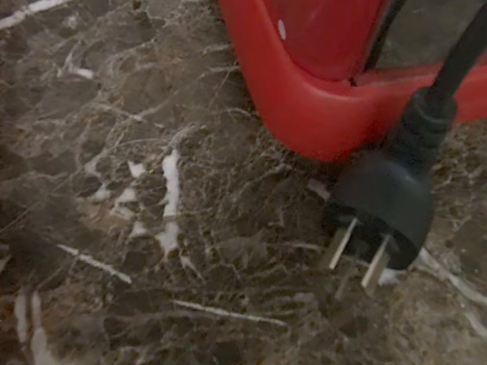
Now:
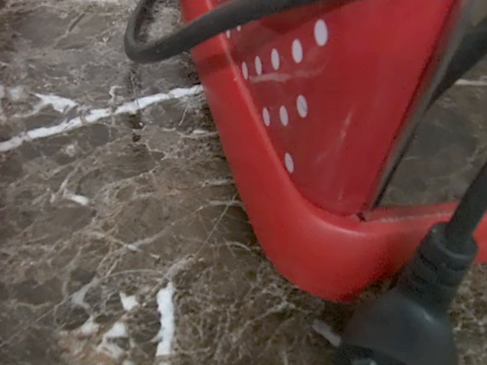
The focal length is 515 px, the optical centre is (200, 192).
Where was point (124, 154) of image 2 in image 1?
[125, 24]
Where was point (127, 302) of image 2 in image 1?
[135, 170]
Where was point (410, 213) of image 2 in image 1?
[402, 75]
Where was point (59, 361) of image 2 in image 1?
[78, 224]
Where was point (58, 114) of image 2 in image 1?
out of view
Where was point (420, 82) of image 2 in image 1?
out of view
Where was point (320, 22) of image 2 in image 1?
out of view
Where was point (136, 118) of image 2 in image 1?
out of view
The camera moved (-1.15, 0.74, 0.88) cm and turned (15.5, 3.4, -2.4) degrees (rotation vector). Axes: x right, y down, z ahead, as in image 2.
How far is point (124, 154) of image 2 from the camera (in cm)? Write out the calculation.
Match in image 1: (125, 24)
Lens distortion: small, but non-square pixels can throw off triangulation
Depth by eye ~ 22.3 cm
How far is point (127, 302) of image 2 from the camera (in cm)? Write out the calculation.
Match in image 1: (135, 170)
Lens distortion: small, but non-square pixels can throw off triangulation
Depth by eye ~ 18.3 cm
